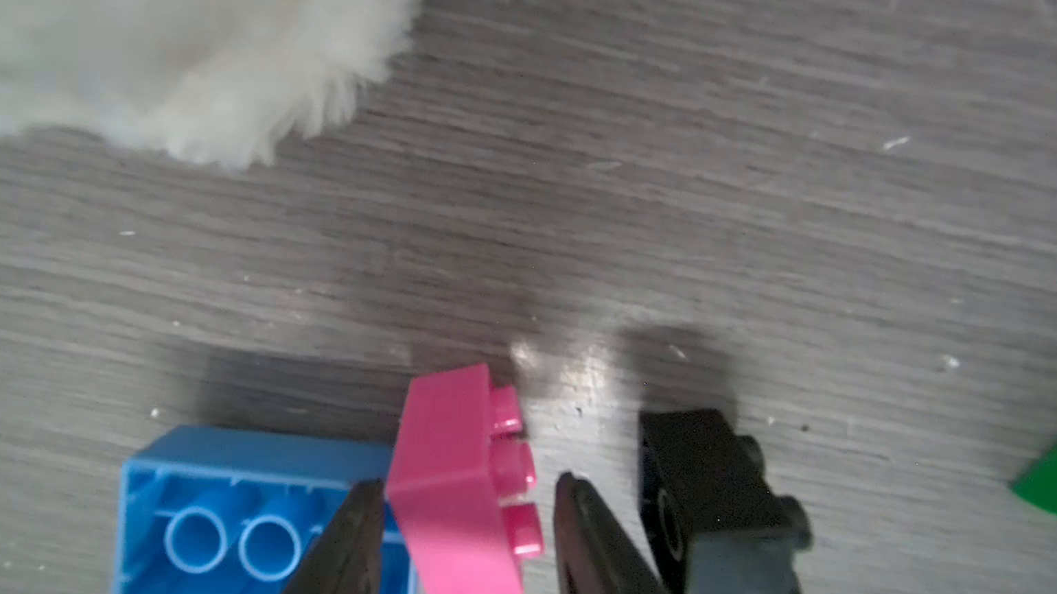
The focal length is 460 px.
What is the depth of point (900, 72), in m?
0.084
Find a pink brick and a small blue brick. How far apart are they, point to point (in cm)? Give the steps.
Pink brick: at (462, 464), depth ≈ 8.2 cm
Small blue brick: at (229, 499), depth ≈ 10.3 cm
Difference in the image plane ≈ 5.5 cm
Depth difference = 10.3 - 8.2 = 2.1 cm
Straight-line distance = √(difference in the image plane² + depth difference²) = √(5.5² + 2.1²) = 5.9 cm
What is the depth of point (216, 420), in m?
0.118
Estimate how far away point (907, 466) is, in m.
0.115
